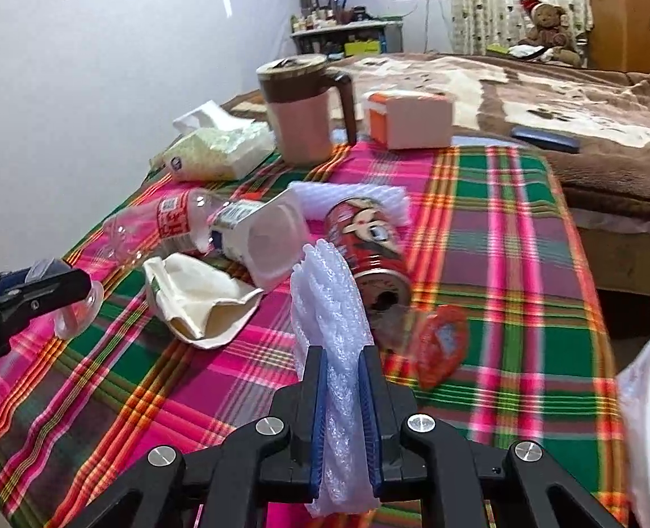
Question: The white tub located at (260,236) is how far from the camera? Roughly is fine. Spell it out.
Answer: twenty-four centimetres

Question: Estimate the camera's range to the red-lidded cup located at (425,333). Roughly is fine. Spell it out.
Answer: sixteen centimetres

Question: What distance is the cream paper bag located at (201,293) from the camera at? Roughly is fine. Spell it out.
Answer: twenty-four centimetres

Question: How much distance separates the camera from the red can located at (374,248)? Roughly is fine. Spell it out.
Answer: twenty centimetres

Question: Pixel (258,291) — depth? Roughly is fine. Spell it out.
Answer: twenty-five centimetres

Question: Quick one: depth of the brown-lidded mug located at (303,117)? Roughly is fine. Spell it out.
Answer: thirty-nine centimetres

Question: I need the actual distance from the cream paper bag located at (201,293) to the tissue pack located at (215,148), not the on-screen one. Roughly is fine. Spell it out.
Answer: twenty-four centimetres

